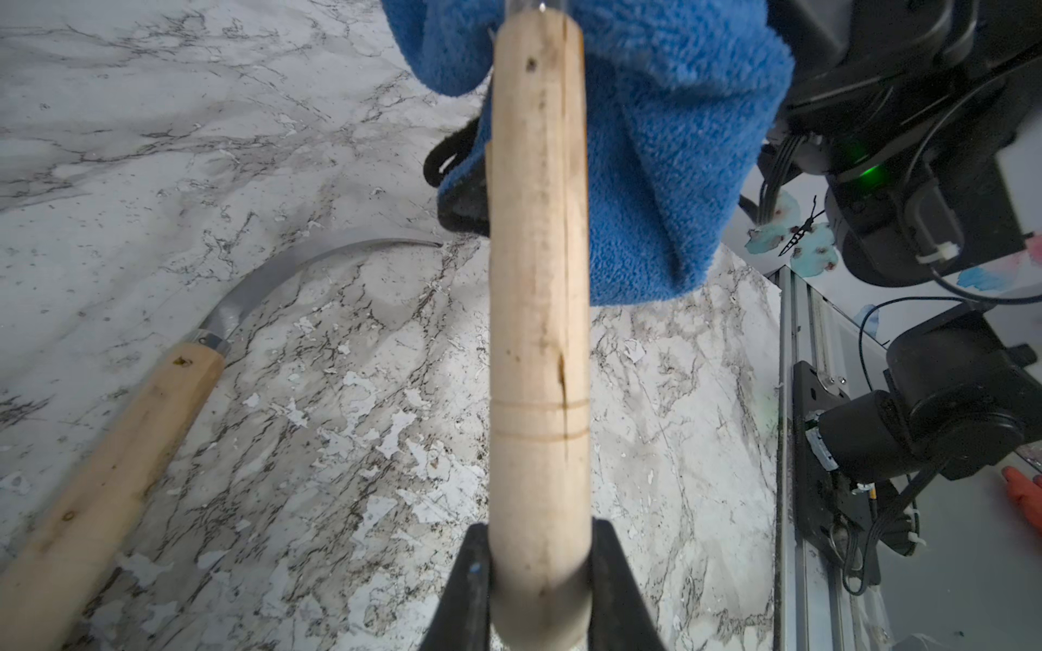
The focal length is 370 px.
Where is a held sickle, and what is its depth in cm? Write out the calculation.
Location: (539, 282)
Edges: (490, 325), (590, 325)
Size in pixels = 590 − 490 = 100 px
Actual size ≈ 1.9 cm
Distance = focal length × actual size / size in pixels = 370 × 1.9 / 100 = 7.0 cm
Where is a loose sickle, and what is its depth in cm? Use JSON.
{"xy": [113, 440], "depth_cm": 13.9}
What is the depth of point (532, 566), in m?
0.063
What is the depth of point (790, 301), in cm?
48.9
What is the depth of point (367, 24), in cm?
42.7
